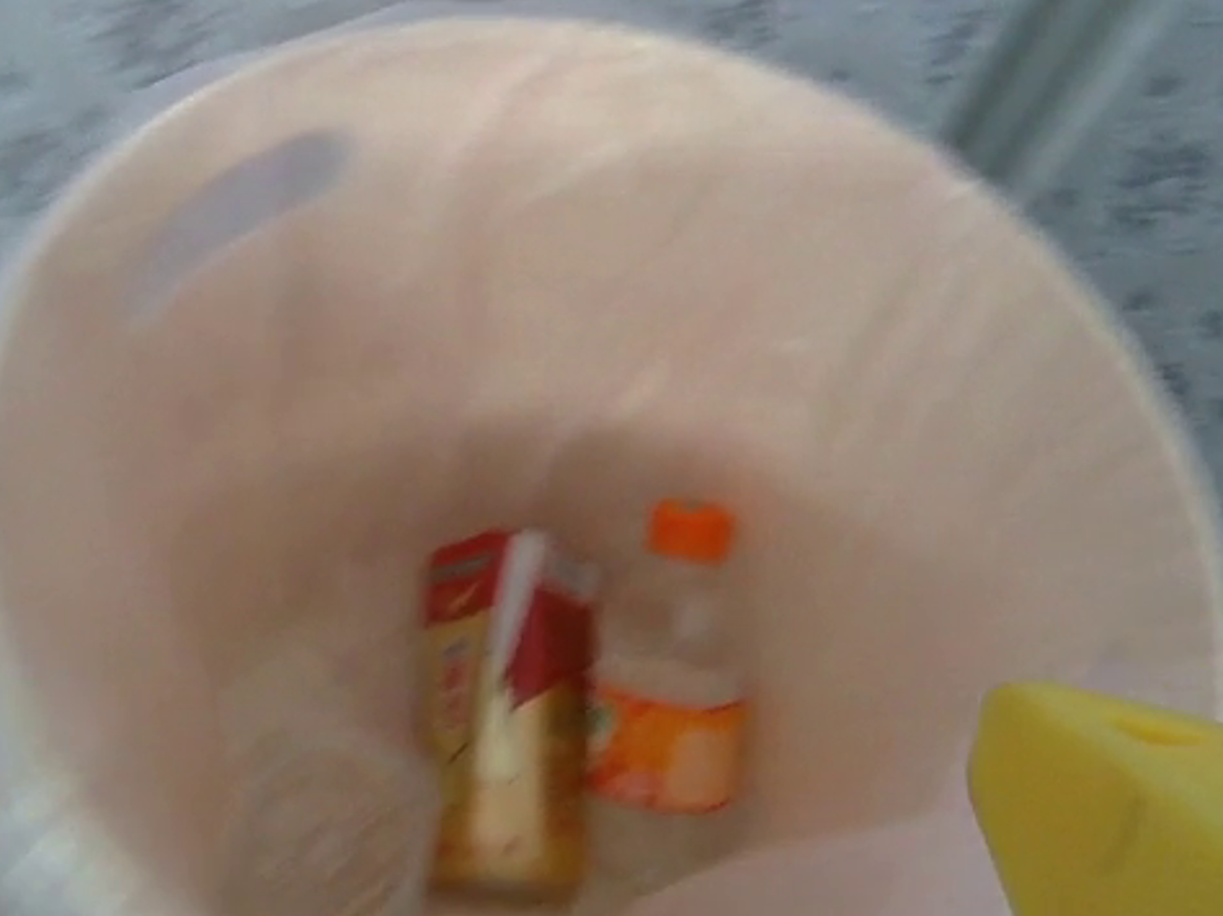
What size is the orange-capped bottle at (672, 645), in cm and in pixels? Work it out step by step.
Physical size ≈ 14.3 cm
Edges: (659, 886), (680, 502)
Size in the image = √((680 - 659)² + (886 - 502)²) = 385 px
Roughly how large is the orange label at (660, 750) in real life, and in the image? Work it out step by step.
Physical size ≈ 5.6 cm
Edges: (590, 740), (738, 762)
Size in the image = √((738 - 590)² + (762 - 740)²) = 150 px
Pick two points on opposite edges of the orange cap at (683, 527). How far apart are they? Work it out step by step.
Physical size ≈ 3.4 cm
Edges: (650, 522), (734, 537)
Size in the image = √((734 - 650)² + (537 - 522)²) = 85 px
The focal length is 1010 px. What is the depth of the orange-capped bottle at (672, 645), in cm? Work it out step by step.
Depth = focal length · physical size / size in the image = 1010 · 14.3 / 385 = 37.5 cm
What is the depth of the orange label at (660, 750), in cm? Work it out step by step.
Depth = focal length · physical size / size in the image = 1010 · 5.6 / 150 = 37.7 cm
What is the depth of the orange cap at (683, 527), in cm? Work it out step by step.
Depth = focal length · physical size / size in the image = 1010 · 3.4 / 85 = 40.4 cm
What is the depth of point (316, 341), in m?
0.33
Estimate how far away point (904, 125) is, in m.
0.48
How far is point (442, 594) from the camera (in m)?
0.43
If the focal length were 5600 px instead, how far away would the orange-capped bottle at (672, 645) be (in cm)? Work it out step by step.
Depth = focal length · physical size / size in the image = 5600 · 14.3 / 385 = 208.0 cm
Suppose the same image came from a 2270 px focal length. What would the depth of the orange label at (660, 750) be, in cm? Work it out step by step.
Depth = focal length · physical size / size in the image = 2270 · 5.6 / 150 = 84.7 cm
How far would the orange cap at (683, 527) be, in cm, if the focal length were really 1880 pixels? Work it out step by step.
Depth = focal length · physical size / size in the image = 1880 · 3.4 / 85 = 75.2 cm
